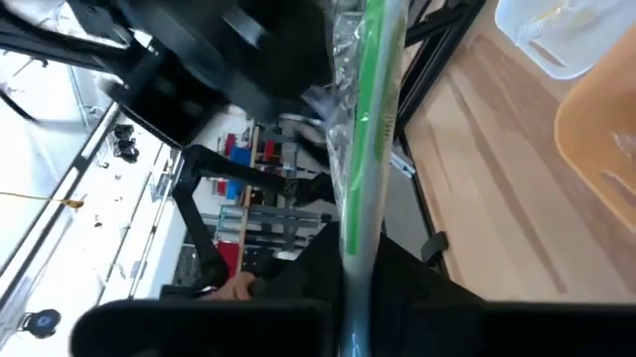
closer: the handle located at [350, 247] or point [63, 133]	The handle located at [350, 247].
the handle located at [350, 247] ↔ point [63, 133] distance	3.453 m.
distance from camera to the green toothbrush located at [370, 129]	0.075 m.
